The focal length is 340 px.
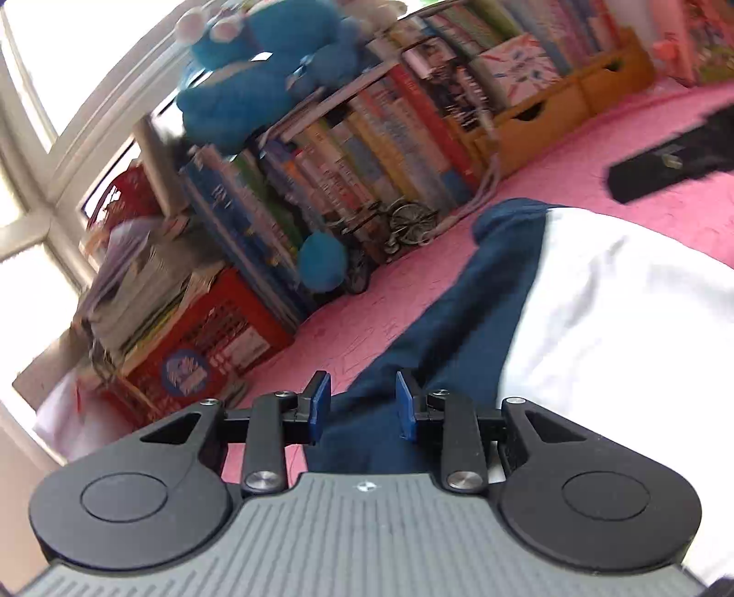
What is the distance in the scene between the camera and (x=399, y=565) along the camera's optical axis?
0.040 metres

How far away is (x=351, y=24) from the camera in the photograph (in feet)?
1.230

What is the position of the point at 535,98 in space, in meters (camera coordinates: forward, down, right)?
(0.406, -0.299, 0.254)

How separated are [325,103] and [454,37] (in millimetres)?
254

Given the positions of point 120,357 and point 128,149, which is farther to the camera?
point 128,149

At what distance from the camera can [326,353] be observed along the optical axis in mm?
376

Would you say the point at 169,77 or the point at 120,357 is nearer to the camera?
the point at 120,357

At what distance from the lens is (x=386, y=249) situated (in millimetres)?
465

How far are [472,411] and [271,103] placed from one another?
18.54 inches

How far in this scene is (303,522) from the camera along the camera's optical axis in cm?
5.0

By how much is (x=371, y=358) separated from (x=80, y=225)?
0.767m

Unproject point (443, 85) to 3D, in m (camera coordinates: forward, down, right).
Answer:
(0.431, -0.315, 0.116)

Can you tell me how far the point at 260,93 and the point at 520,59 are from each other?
1.264 feet

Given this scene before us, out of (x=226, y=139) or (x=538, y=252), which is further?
(x=226, y=139)

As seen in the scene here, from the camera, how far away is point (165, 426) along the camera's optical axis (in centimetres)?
7.6

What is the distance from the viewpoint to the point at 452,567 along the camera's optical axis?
3.9cm

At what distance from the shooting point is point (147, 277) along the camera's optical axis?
0.375 meters

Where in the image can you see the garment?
(528, 294)
